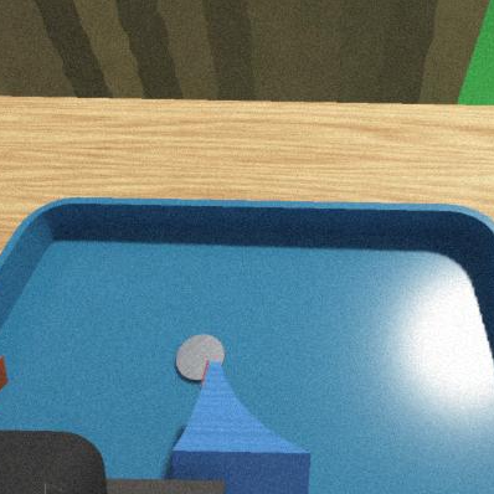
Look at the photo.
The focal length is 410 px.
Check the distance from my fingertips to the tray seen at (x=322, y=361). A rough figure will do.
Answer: about 0.09 m
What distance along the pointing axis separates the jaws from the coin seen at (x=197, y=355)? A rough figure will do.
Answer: about 0.03 m
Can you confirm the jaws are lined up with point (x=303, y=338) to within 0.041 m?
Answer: no
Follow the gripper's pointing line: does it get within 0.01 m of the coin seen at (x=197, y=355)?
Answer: no
